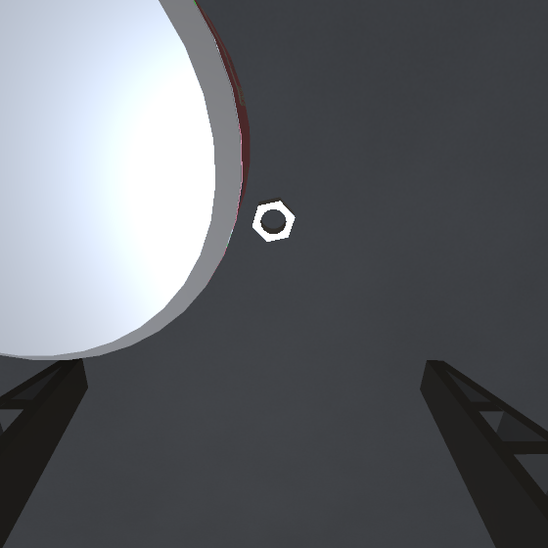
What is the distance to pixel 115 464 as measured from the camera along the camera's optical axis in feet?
0.455

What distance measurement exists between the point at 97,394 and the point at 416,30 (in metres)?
0.136

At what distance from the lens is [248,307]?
113 millimetres

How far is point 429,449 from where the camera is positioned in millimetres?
136

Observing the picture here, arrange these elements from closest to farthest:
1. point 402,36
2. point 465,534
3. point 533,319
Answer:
1. point 402,36
2. point 533,319
3. point 465,534

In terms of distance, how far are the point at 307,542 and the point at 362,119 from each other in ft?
0.526

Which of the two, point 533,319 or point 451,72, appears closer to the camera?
point 451,72

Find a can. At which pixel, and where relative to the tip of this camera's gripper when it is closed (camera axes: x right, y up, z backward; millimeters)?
[112,169], offset (-23, 41, 29)

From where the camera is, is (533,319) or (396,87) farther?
(533,319)

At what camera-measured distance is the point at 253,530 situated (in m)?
0.154

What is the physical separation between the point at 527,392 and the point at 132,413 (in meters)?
0.131

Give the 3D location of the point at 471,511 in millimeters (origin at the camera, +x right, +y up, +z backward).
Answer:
(77, -92, -149)

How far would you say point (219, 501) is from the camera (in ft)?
0.481

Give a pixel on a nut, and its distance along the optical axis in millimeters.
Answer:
(276, 231), 101 millimeters

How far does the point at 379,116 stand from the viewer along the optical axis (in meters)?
0.092

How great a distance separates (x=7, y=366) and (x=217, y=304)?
0.234 feet

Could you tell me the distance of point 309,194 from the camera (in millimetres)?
100

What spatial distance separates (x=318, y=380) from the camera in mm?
124

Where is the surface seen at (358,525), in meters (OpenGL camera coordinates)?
(0.034, -0.100, -0.153)
